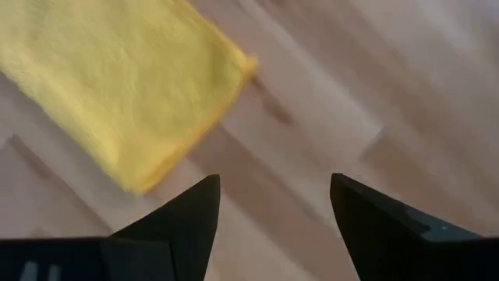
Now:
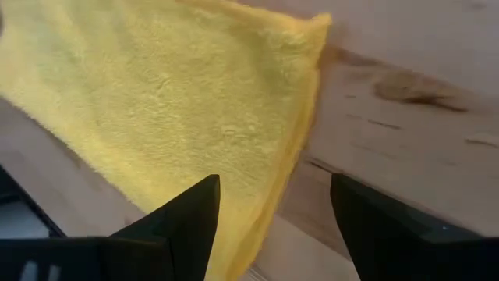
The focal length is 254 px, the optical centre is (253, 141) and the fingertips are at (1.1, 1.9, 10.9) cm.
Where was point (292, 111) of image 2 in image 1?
[222, 98]
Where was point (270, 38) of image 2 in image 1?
[227, 57]
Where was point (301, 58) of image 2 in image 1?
[238, 74]
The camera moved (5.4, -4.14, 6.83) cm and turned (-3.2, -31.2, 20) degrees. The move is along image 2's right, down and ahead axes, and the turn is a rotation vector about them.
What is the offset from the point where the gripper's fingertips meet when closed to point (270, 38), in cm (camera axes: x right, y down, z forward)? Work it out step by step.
Match in image 1: (227, 57)
Lens distortion: small
Without the rotation = (227, 57) rotated by (3.2, 31.2, -20) degrees = (337, 24)
Shift in x = 337 - 270 = 67 px
Pixels from centre = 337 - 253 = 84 px
Depth = (focal length × move right - pixels from centre × move ahead) / shift = (254 × 5.4 - 84 × 6.83) / 67 = (1371.6 - 573.72) / 67 = 797.88 / 67 = 11.9 cm
Right of the camera = (x - centre x) × depth / focal length = (270 - 253) × 11.9 / 254 = 0.8 cm
Down from the camera = (y - centre y) × depth / focal length = (38 - 141) × 11.9 / 254 = -4.8 cm
Offset = (right, down, depth) - fingertips = (0.8, -4.8, 11.9) - (1.1, 1.9, 10.9) = (-0.3, -6.7, 1.0) cm
Would the fingertips close on that exact spot? no
